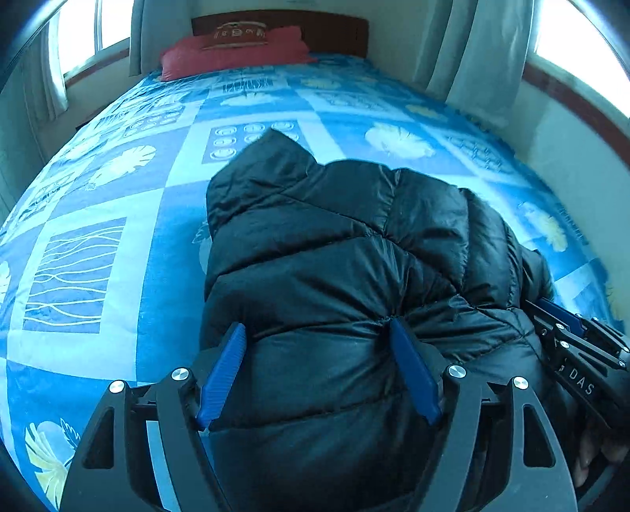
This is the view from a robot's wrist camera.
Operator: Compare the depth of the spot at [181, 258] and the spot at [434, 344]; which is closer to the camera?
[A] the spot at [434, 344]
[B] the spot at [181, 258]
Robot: A
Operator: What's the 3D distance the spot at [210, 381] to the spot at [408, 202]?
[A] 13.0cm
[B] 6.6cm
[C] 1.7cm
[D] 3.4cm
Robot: A
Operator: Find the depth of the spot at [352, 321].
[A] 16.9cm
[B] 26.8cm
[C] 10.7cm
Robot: C
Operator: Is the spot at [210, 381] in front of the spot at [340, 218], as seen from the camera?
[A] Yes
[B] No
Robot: A
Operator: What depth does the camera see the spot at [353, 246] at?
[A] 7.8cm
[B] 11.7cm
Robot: B
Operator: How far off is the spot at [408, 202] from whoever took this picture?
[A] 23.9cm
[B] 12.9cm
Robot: B
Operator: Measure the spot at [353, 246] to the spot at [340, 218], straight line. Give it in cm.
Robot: 1.8cm
